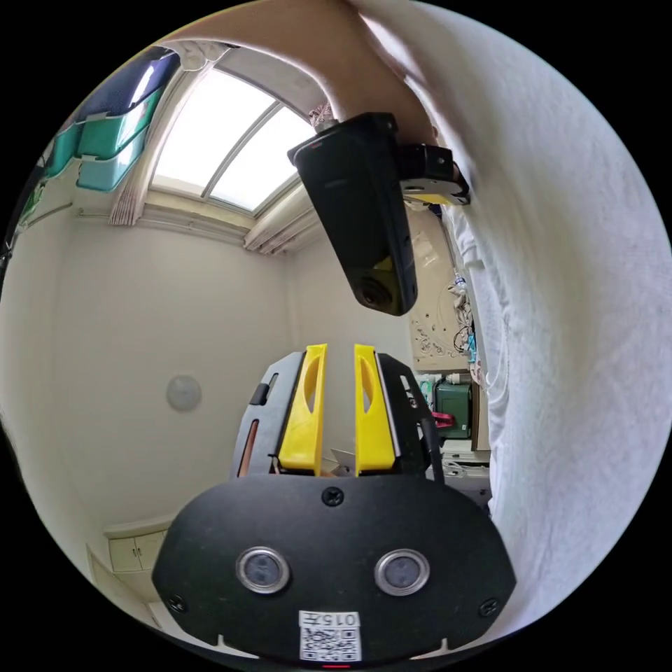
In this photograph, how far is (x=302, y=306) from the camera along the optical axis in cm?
423.3

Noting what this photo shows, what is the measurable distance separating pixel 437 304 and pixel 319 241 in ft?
8.615

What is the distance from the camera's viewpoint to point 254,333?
11.699 feet

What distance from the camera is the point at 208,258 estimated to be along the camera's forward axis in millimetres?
2833

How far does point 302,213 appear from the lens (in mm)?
2709

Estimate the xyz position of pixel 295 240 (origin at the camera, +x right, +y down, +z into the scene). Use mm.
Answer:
(-817, -1963, 3427)

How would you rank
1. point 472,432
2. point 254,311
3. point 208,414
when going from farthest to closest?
point 254,311, point 208,414, point 472,432

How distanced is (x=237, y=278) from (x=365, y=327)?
8.473ft

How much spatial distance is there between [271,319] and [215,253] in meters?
1.737

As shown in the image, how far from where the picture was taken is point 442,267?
2608mm

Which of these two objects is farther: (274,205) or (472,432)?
(274,205)

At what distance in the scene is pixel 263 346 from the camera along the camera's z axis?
3.721 meters

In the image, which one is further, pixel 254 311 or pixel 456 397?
pixel 254 311

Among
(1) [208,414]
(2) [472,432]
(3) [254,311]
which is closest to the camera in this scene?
(2) [472,432]

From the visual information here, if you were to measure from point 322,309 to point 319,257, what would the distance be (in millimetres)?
1064

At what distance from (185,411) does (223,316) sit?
1.727 m

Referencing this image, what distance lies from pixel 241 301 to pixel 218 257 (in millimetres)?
943

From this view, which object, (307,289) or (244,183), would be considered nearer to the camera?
(244,183)

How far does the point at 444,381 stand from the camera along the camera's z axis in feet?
8.546

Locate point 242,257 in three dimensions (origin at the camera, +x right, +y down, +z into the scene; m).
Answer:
(-1.870, -1.678, 3.385)

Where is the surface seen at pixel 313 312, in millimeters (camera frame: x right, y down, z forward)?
(-509, -630, 4064)

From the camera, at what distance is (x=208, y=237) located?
2792mm

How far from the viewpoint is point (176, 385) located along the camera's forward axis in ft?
7.759
